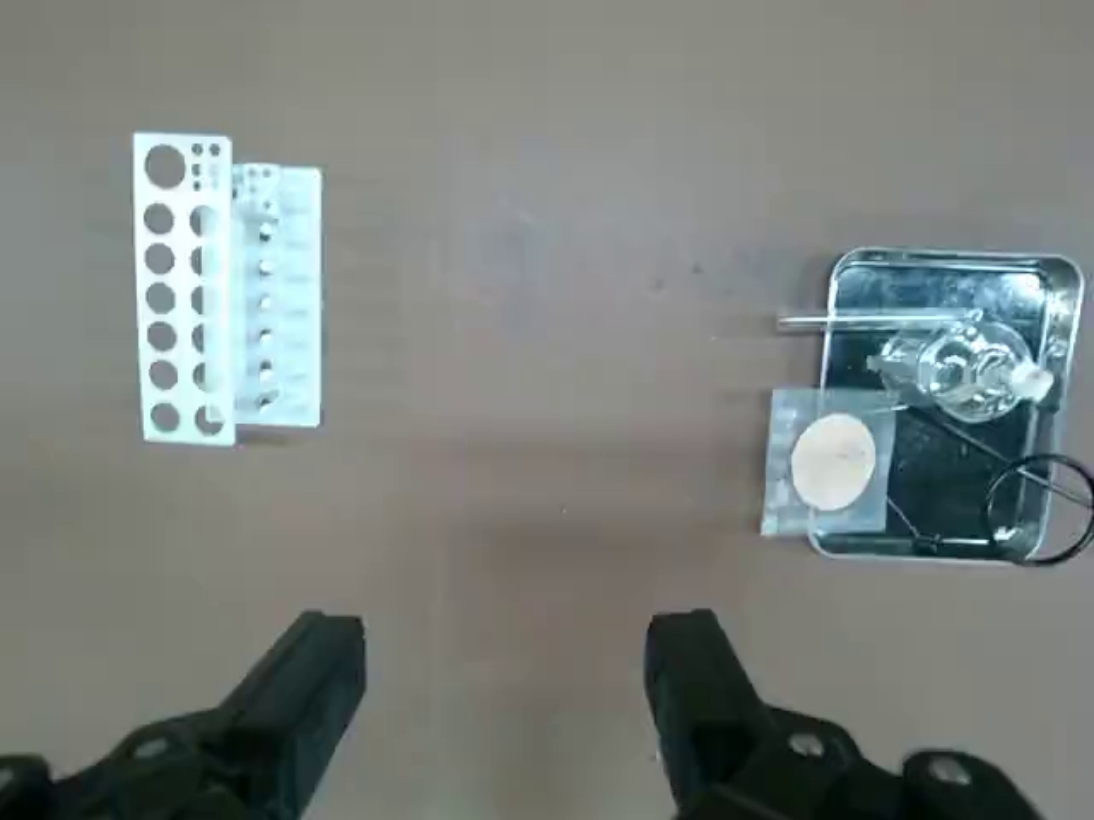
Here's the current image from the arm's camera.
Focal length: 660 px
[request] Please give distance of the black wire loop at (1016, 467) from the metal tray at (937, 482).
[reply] Just about 6.7 cm.
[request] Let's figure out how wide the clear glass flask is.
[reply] Around 8.3 cm, I'd say.
